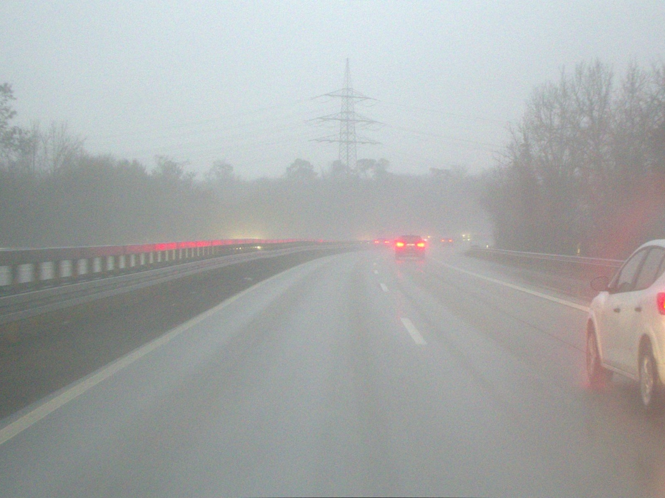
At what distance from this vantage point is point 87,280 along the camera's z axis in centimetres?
2195

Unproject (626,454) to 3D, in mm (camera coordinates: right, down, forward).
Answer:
(2060, 1432, 9941)

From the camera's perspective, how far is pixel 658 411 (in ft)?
33.3

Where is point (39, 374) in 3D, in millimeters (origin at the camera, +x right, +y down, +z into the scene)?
(-2911, 1237, 14209)

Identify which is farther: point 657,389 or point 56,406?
point 56,406

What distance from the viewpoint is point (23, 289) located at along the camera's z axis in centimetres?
1800

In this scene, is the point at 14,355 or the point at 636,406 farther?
the point at 14,355

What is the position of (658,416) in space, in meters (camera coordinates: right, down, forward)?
(2.32, 1.19, 10.12)

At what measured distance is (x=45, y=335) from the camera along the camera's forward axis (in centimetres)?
1921

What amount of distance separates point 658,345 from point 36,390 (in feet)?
19.3

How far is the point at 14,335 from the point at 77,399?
21.7 feet

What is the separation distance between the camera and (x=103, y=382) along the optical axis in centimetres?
1418

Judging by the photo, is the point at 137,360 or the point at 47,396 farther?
the point at 137,360

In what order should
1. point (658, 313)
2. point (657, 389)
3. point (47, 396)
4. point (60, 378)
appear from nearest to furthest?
point (657, 389) → point (658, 313) → point (47, 396) → point (60, 378)

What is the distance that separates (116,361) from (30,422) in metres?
4.73

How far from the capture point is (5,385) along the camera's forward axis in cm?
1352

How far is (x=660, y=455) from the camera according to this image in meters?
9.92

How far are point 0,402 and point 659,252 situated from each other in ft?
18.7

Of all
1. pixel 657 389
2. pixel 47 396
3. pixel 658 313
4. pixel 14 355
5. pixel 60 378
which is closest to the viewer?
pixel 657 389

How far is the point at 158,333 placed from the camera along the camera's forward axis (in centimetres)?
2004

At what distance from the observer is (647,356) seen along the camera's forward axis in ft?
39.0

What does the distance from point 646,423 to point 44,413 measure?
15.8 feet

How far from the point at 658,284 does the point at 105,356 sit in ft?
25.9
